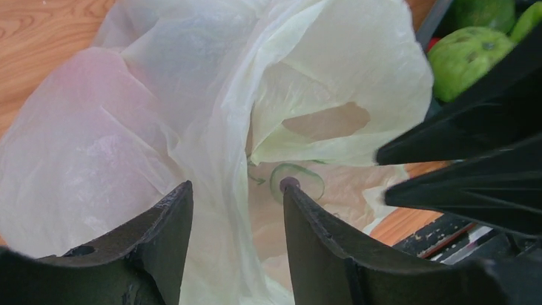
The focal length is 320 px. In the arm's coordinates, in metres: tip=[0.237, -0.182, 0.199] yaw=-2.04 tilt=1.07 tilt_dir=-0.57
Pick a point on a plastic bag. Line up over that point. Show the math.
Plastic bag: at (251, 76)
Where the gripper would land: (232, 192)
Error right in the image ≈ 0.009 m
Error up in the image ≈ 0.063 m
Image right, in the arm's axes = (cos(yaw), sin(yaw)) = (cos(-2.04), sin(-2.04)) = (-0.452, -0.892)
Image up, in the arm's axes = (-sin(yaw), cos(yaw)) = (0.892, -0.452)
Move = error right · image right + error up · image up = 0.009 · (-0.452, -0.892) + 0.063 · (0.892, -0.452) = (0.052, -0.037) m
New position = tip + move = (0.237, -0.182) + (0.052, -0.037) = (0.289, -0.219) m
Distance to move = √(0.052² + (-0.037)²) = 0.064 m
Lined up before the move (within 0.02 m)? 0.064 ≥ 0.02, so no
